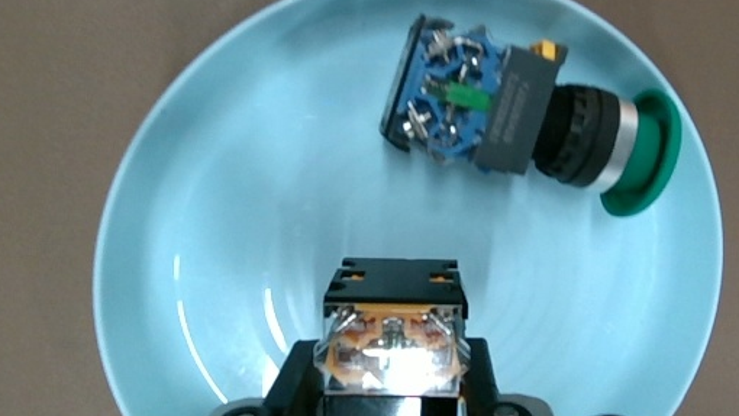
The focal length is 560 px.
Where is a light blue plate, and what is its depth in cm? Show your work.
Location: (258, 177)
Edge pixels: (106, 205), (716, 197)
Size in the image = √((716 - 106)² + (205 - 197)²) = 610 px
Real size ≈ 17.3 cm
Distance from the camera = focal length · real size / size in the image = 560 · 17.3 / 610 = 15.9 cm
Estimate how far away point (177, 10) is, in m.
0.158
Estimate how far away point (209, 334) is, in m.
0.172
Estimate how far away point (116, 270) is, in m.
0.151
